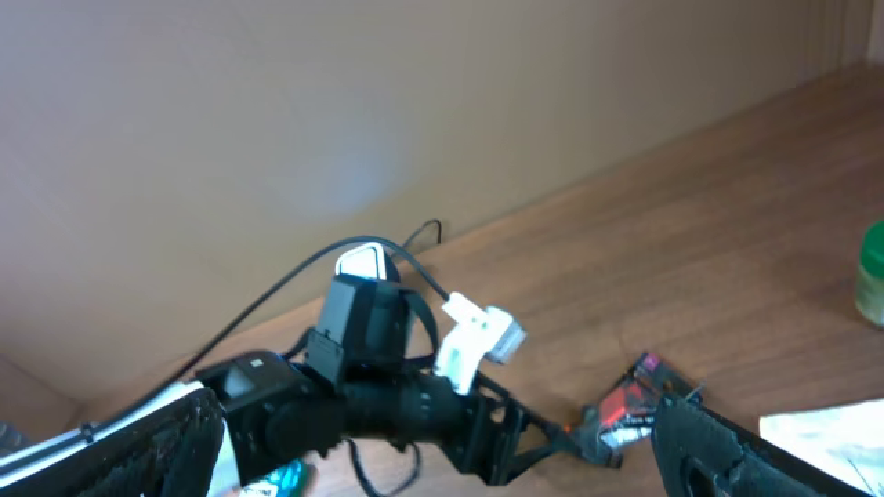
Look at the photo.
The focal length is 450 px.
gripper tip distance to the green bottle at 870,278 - 0.449 metres
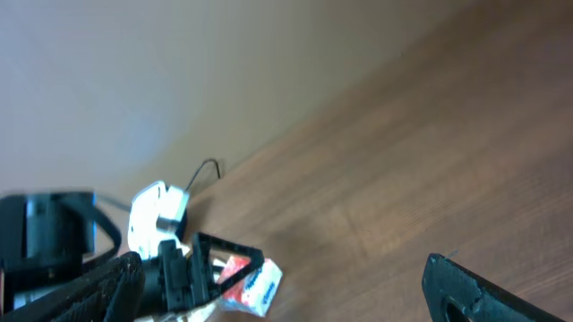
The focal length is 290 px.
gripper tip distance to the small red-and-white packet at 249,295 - 0.238 metres
